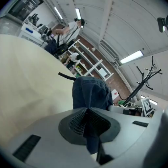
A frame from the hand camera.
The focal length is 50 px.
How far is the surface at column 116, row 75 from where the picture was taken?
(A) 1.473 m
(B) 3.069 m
(B) 3.069 m
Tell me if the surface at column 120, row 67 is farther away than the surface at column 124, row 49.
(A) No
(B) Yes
(B) Yes
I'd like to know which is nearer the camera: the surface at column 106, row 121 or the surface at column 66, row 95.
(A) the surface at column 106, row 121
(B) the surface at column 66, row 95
(A) the surface at column 106, row 121
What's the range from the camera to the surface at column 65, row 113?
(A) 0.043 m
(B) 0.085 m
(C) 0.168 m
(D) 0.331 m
(B) 0.085 m
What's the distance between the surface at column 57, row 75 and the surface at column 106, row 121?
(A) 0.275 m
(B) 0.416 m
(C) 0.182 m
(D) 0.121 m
(B) 0.416 m
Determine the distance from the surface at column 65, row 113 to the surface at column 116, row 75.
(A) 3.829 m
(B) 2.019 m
(A) 3.829 m
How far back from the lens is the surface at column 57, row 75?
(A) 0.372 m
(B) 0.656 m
(A) 0.372 m
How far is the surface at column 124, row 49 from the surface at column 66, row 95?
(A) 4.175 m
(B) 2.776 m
(B) 2.776 m
